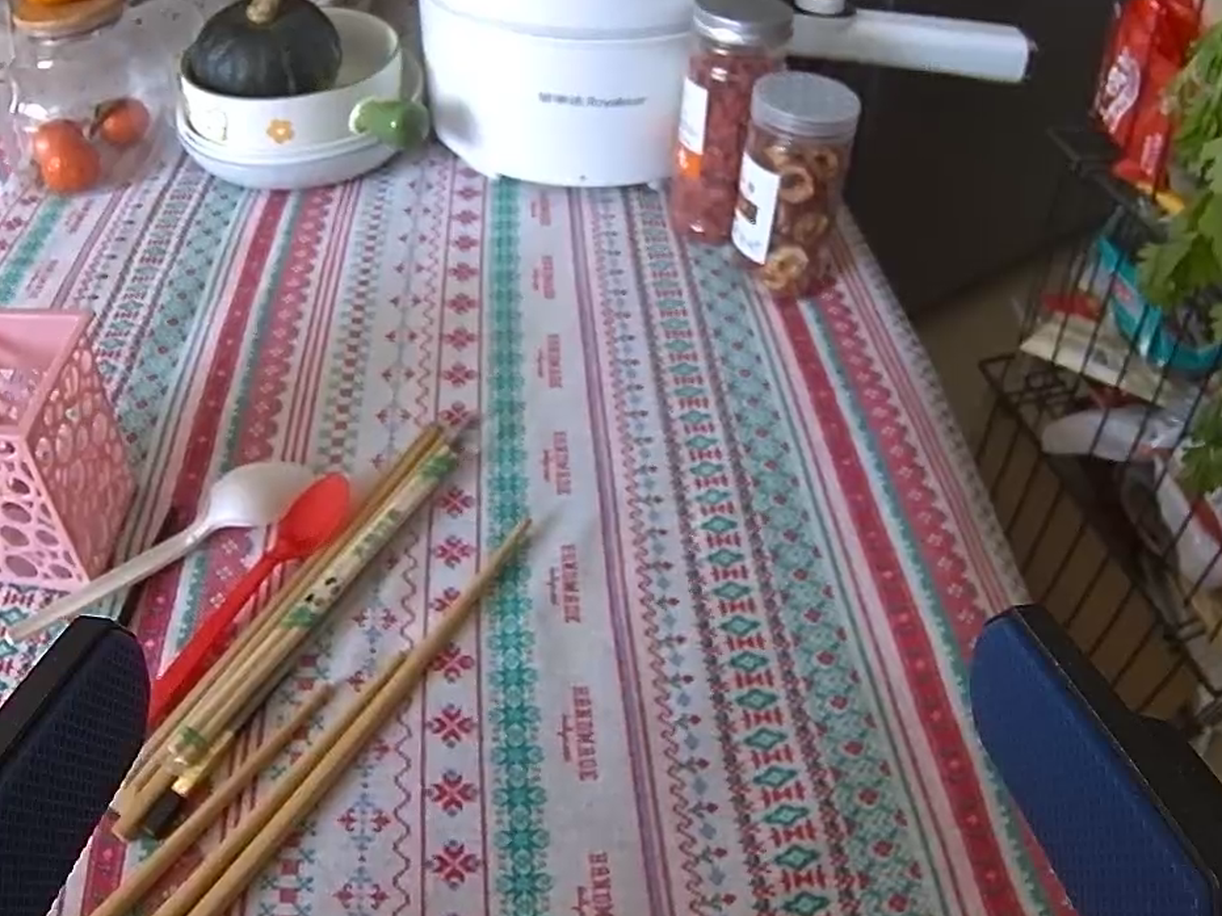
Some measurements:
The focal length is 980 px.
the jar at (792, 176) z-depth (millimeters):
514
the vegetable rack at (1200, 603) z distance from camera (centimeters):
48.1
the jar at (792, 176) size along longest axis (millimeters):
129
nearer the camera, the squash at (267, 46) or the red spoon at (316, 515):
red spoon
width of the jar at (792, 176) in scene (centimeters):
5.8
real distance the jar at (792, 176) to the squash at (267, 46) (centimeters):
34.0
